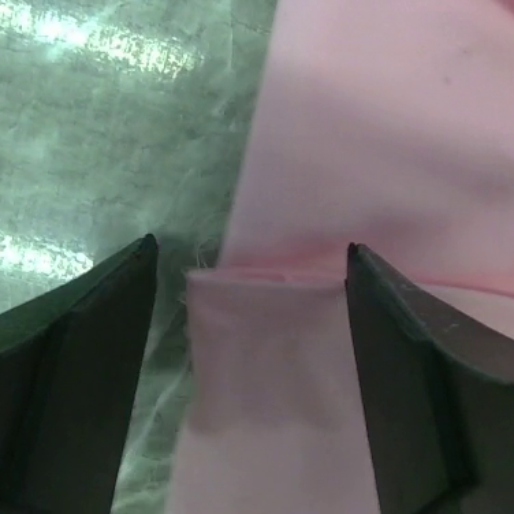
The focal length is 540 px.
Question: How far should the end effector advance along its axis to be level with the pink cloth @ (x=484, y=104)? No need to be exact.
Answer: 45mm

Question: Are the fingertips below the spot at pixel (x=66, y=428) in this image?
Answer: no

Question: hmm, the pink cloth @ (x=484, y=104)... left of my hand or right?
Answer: right

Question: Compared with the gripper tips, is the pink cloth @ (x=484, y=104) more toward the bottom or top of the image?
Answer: top

